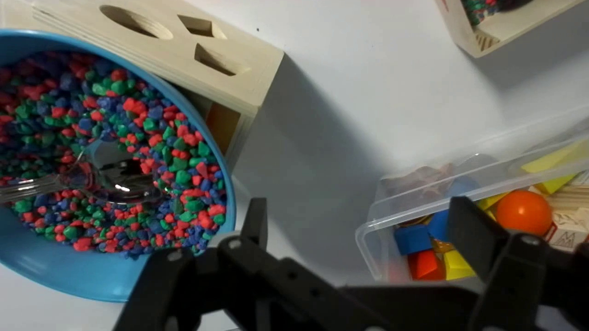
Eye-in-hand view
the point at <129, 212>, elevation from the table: 7 inches
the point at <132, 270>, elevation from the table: 7 inches
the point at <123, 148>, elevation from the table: 7 inches
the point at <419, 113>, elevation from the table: 0 inches
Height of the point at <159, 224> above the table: 7 inches
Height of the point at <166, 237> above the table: 7 inches
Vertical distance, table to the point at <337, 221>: 0 inches
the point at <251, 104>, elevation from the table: 6 inches
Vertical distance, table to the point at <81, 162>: 7 inches
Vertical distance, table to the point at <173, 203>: 7 inches
